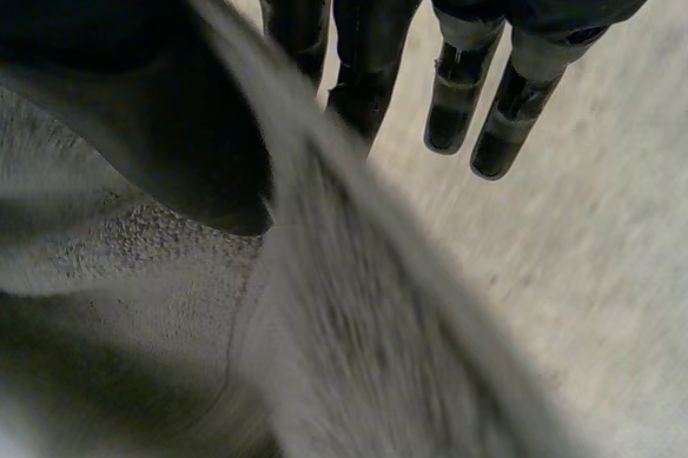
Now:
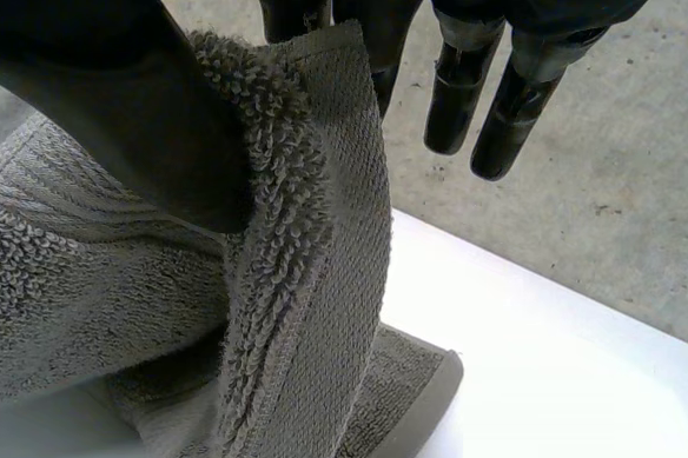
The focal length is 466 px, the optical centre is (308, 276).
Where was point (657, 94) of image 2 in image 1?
out of view
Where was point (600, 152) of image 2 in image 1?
out of view
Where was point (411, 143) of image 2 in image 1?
[518, 341]
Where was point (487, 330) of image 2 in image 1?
out of view
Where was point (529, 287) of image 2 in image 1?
out of view
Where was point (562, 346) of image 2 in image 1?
out of view
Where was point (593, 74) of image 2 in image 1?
out of view
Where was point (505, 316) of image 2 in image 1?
out of view
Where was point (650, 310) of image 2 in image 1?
out of view
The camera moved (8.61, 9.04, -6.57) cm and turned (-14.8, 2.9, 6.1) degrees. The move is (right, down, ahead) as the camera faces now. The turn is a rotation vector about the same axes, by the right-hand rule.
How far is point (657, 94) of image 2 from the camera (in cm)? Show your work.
Same point in image 1: out of view, so can't triangulate
Depth by eye ≈ 50.8 cm
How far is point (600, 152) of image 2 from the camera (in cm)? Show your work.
Same point in image 1: out of view, so can't triangulate
Depth by eye ≈ 54.8 cm
